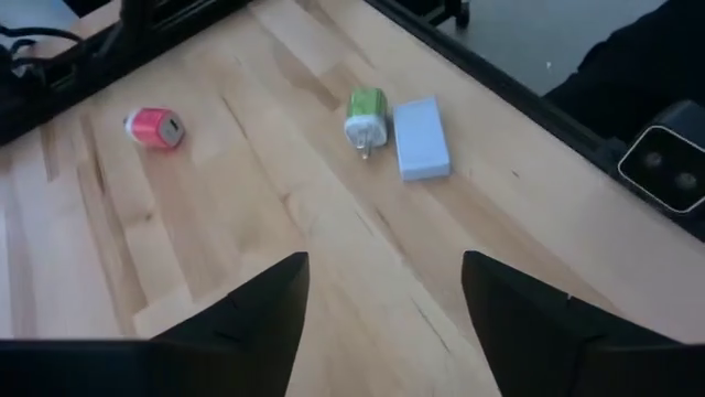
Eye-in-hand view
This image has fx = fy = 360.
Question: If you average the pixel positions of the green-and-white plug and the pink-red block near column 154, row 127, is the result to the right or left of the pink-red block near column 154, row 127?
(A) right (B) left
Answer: A

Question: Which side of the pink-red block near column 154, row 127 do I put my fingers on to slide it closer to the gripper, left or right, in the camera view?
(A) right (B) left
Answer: B

